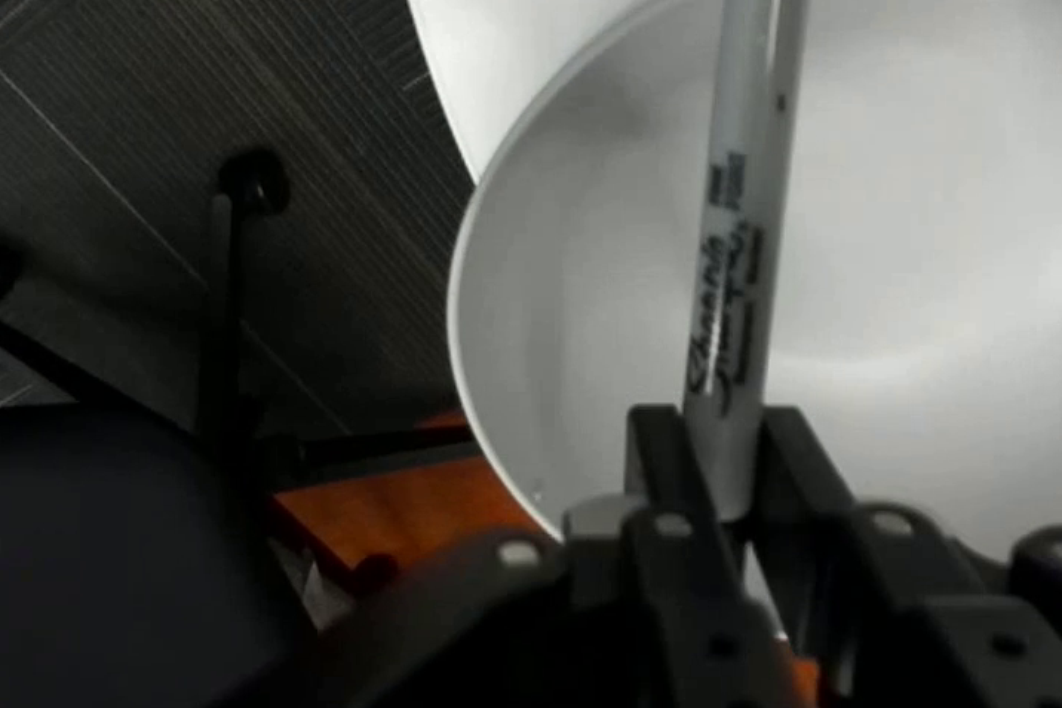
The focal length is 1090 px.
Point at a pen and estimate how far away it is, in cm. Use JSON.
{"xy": [743, 192], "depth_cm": 16.4}
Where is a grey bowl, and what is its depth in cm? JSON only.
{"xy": [1040, 267], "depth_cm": 25.7}
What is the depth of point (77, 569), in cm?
88.0
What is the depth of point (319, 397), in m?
1.309
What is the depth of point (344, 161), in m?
1.111
